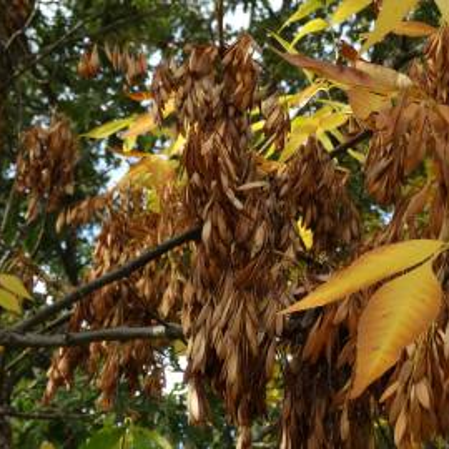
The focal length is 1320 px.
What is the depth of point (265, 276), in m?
0.930
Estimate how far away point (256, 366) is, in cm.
90.2
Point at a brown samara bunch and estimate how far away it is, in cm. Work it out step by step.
Pixel: (47, 165)
Opposite edges: (34, 217), (55, 117)
Apparent span = √((55 - 34)² + (217 - 117)²) = 102 px
True span ≈ 11.0 cm
Depth = focal length × true span / apparent span = 1320 × 11.0 / 102 = 142.4 cm
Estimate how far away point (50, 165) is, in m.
1.406
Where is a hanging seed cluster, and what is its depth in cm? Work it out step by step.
Pixel: (123, 305)
Opposite edges: (100, 404), (140, 192)
Apparent span = √((140 - 100)² + (404 - 192)²) = 216 px
True span ≈ 19.6 cm
Depth = focal length × true span / apparent span = 1320 × 19.6 / 216 = 119.8 cm
